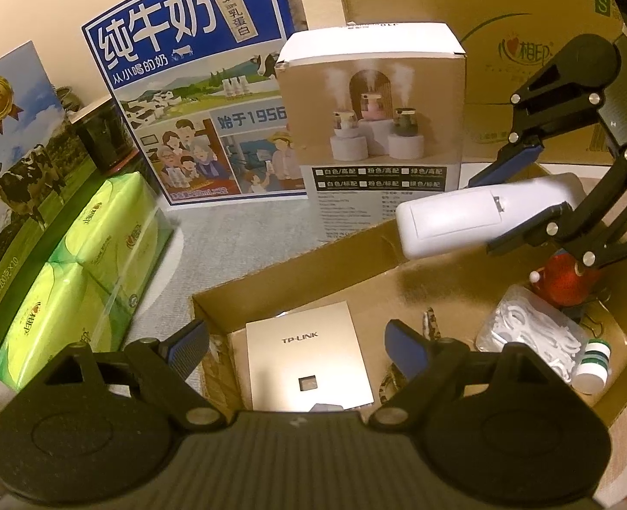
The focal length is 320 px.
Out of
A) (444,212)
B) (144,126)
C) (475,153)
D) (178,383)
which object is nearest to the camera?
(178,383)

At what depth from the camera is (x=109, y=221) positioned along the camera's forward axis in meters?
0.266

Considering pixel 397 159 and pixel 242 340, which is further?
pixel 242 340

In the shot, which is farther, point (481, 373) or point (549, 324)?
point (549, 324)

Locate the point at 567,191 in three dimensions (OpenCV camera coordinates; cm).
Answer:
(16.4, -3.9, 15.6)

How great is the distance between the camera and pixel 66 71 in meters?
0.786

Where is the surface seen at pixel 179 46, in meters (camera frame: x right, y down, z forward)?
(-0.126, -0.199, 0.240)

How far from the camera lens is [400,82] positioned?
0.600 feet

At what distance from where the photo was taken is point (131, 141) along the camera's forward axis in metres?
0.351

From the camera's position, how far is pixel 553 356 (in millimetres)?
175

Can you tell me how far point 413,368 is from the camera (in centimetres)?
11.1

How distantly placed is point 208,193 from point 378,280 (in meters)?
0.243

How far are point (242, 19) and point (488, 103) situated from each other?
275 millimetres

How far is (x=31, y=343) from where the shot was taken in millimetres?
175

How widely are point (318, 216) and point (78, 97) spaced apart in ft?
3.909

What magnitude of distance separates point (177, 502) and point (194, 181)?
0.386 meters

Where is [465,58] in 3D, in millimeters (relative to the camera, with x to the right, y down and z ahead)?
(99, -123, 160)

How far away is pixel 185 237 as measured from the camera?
1.193 ft

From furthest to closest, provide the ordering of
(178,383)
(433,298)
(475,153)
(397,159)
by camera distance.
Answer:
(475,153) → (433,298) → (397,159) → (178,383)

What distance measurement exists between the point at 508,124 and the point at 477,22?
131 mm

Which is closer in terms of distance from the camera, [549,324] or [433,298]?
[549,324]

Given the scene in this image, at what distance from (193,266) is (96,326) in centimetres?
12.6

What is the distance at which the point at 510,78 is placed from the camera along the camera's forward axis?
267 mm
